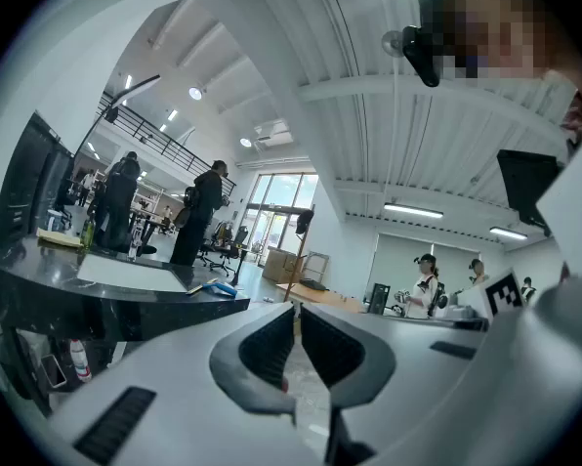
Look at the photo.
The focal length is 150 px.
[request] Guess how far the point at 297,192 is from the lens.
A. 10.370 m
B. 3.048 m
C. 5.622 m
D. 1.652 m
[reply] C
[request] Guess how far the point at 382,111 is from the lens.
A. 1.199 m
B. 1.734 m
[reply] A
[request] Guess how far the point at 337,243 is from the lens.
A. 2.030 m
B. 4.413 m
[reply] B
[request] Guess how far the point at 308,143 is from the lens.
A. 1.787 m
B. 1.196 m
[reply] A
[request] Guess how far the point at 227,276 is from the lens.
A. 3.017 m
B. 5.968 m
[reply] A
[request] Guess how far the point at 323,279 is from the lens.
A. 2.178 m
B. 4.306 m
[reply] B
